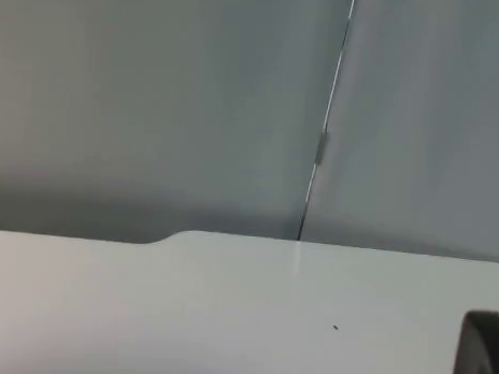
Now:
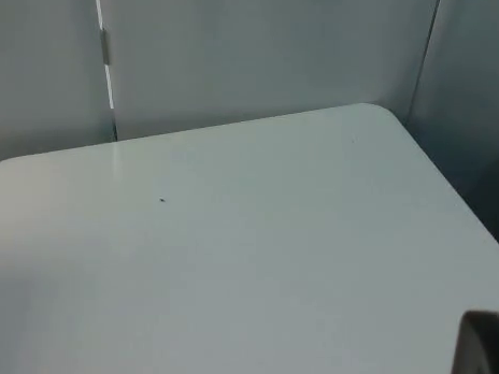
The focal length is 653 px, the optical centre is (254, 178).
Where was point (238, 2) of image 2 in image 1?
[477, 137]
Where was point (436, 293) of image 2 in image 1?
out of view
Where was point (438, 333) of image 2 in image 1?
out of view
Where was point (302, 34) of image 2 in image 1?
out of view
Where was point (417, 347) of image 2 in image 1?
out of view
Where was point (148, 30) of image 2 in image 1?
[371, 143]
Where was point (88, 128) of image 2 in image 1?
[275, 220]
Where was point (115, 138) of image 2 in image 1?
[299, 236]
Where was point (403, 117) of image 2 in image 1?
out of view
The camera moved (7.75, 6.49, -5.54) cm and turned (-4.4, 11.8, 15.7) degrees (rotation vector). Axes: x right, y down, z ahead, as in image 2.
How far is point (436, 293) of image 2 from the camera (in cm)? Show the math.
Same point in image 1: out of view, so can't triangulate
Estimated depth ≈ 62.6 cm
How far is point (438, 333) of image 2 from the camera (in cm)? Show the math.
Same point in image 1: out of view, so can't triangulate
Estimated depth ≈ 59.2 cm
